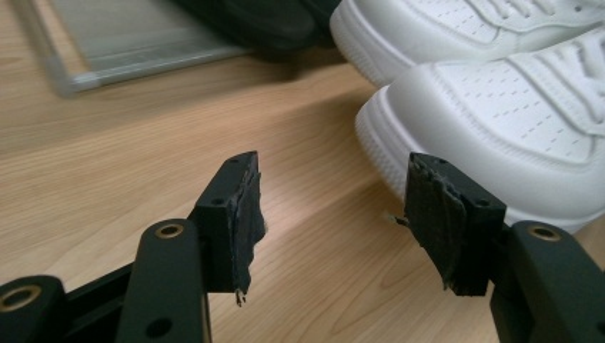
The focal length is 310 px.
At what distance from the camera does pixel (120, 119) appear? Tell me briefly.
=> The distance between the lens and pixel (120, 119) is 0.220 meters.
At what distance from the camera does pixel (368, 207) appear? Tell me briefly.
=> The distance between the lens and pixel (368, 207) is 0.250 meters.
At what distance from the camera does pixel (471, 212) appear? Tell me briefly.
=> The distance between the lens and pixel (471, 212) is 0.073 meters.
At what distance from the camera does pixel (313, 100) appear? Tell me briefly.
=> The distance between the lens and pixel (313, 100) is 0.296 meters.
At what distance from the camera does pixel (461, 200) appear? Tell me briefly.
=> The distance between the lens and pixel (461, 200) is 0.077 meters.
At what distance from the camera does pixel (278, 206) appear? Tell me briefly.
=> The distance between the lens and pixel (278, 206) is 0.224 meters.
